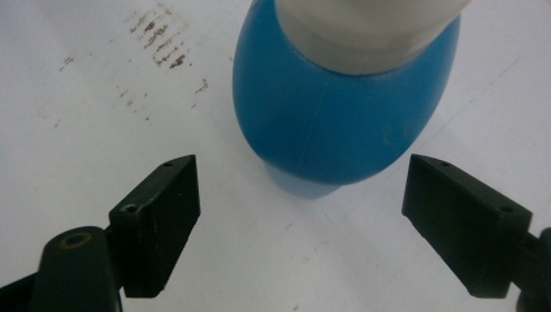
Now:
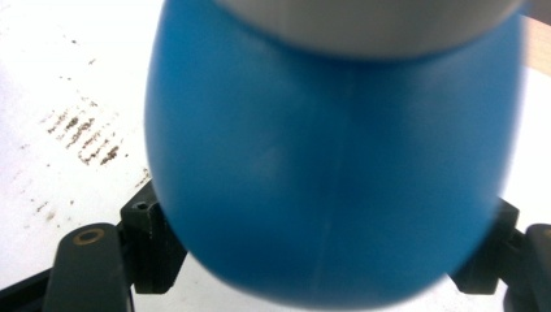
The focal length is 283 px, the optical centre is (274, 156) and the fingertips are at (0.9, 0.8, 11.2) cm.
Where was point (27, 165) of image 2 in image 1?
[114, 57]
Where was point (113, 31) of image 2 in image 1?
out of view
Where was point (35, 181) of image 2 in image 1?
[120, 72]
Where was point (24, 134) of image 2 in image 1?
[112, 29]
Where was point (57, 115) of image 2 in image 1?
[138, 16]
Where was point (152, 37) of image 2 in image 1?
out of view
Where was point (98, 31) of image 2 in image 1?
out of view
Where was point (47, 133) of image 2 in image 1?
[129, 32]
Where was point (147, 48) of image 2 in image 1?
out of view
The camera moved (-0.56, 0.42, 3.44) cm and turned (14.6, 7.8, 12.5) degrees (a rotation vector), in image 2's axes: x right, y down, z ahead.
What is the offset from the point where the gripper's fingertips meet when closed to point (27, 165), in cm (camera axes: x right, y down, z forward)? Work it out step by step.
Same point in image 1: (114, 57)
Lens distortion: small
Without the rotation = (114, 57) rotated by (-14.6, -7.8, -12.5) degrees = (56, 169)
Shift in x = 56 - 27 = 29 px
Pixels from centre = 56 - 274 = -218 px
Depth = (focal length · move right - pixels from centre · move ahead) / shift = (283 · (-0.56) - (-218) · 3.44) / 29 = (-158.48 - (-749.92)) / 29 = 591.44 / 29 = 20.4 cm
Right of the camera ≈ -18.0 cm
Down from the camera ≈ 0.7 cm
Offset = (right, down, depth) - fingertips = (-18.0, 0.7, 20.4) - (0.9, 0.8, 11.2) = (-18.9, -0.1, 9.2) cm
Is that point where the fingertips would close? no
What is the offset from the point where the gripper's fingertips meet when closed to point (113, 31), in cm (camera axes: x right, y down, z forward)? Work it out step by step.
Same point in image 1: out of view, so can't triangulate
Depth by eye ≈ 25.3 cm
Right of the camera ≈ -14.5 cm
Down from the camera ≈ -11.3 cm
Offset = (right, down, depth) - fingertips = (-14.5, -11.3, 25.3) - (0.9, 0.8, 11.2) = (-15.4, -12.1, 14.1) cm
Is that point where the fingertips would close? no
